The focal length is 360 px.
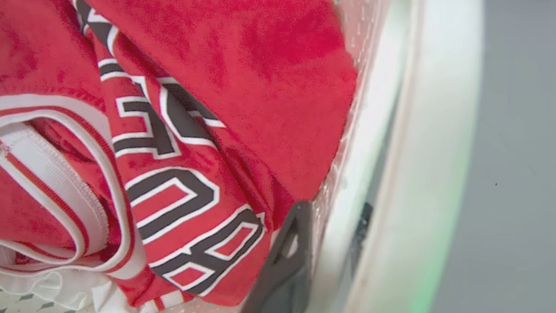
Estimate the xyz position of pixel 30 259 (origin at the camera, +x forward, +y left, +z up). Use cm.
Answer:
(19.3, 12.4, -5.2)

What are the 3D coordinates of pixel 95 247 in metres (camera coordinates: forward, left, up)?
(0.185, 0.089, -0.045)

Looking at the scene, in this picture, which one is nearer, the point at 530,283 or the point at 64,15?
the point at 64,15

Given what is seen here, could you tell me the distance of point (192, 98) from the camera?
176 mm

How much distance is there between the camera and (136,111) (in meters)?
0.172

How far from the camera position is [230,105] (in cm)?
17.0

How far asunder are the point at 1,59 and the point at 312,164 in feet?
0.512

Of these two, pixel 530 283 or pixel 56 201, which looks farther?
pixel 530 283

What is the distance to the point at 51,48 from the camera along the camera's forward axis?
0.614ft

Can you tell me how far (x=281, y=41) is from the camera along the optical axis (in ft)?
0.601

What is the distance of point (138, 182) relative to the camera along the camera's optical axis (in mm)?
165

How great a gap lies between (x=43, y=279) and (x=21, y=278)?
1.3cm

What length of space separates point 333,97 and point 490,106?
258 mm

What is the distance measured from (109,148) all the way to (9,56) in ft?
0.216

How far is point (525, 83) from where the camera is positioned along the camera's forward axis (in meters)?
0.350

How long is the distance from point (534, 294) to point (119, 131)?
364 mm

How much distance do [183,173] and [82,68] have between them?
2.88 inches

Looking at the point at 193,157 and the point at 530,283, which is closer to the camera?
the point at 193,157

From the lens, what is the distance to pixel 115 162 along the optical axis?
0.594 ft

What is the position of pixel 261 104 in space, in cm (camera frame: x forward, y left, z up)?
(17.3, 0.7, 2.4)

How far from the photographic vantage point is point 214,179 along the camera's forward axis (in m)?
0.163
